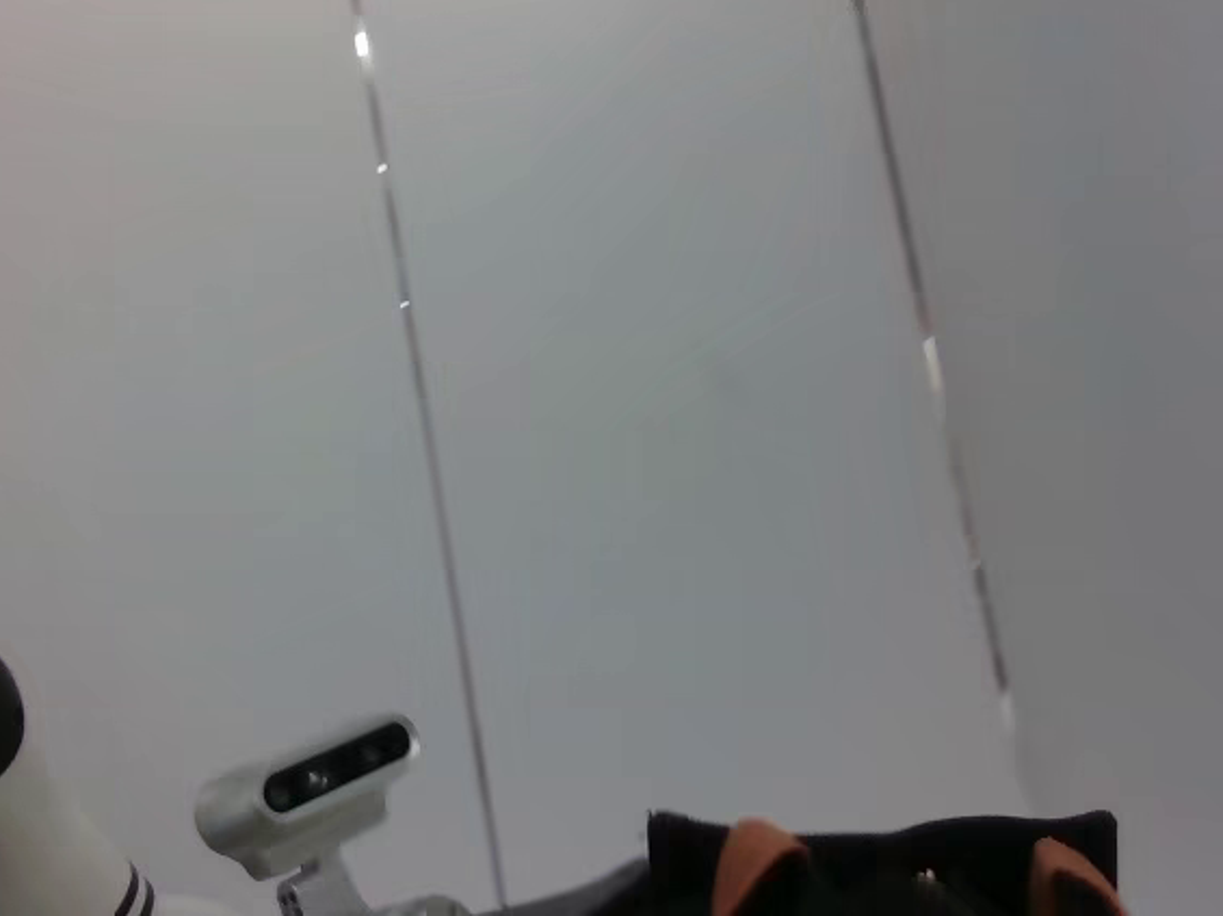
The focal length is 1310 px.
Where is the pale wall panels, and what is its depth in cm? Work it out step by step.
Position in the image: (661, 310)
Edges: (433, 384), (912, 305)
Apparent size = √((912 - 433)² + (384 - 305)²) = 485 px
True size ≈ 37.8 cm
Depth = focal length · true size / apparent size = 1310 · 37.8 / 485 = 102.1 cm
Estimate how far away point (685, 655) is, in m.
0.946
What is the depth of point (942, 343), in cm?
100.1
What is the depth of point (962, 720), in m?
0.986
